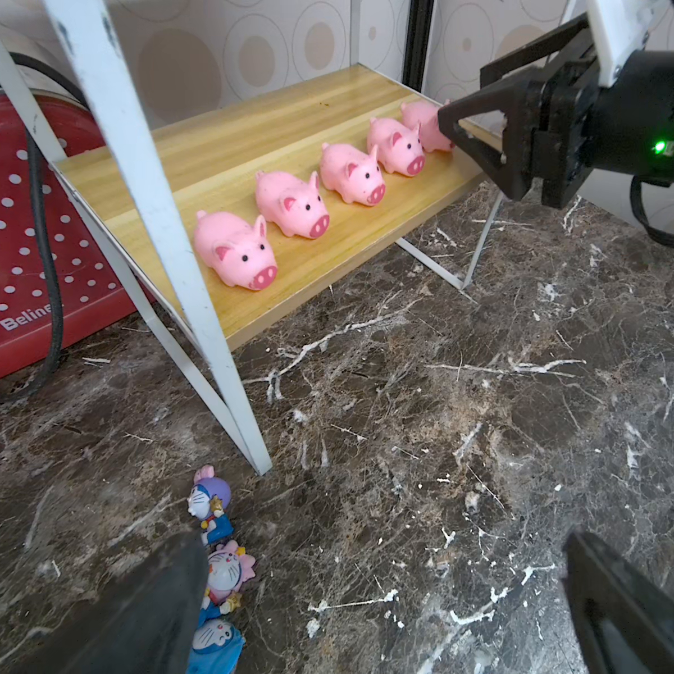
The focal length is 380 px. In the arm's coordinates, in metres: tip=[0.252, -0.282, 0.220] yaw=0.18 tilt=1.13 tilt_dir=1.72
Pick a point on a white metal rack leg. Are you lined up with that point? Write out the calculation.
White metal rack leg: at (174, 263)
Going straight down, the gripper lands at: (361, 615)
Offset right in the image ≈ -0.078 m
Offset up in the image ≈ 0.088 m
Image right, in the arm's axes = (cos(yaw), sin(yaw)) = (cos(0.18), sin(0.18)) = (0.984, 0.179)
Image up, in the arm's axes = (-sin(yaw), cos(yaw)) = (-0.179, 0.984)
Move = offset right × image right + offset up × image up = -0.078 × (0.984, 0.179) + 0.088 × (-0.179, 0.984) = (-0.093, 0.073) m
Target = tip + move = (0.252, -0.282) + (-0.093, 0.073) = (0.159, -0.209) m
Distance to move = √((-0.093)² + 0.073²) = 0.118 m
Lined up (within 0.02 m)? 0.118 ≥ 0.02, so no
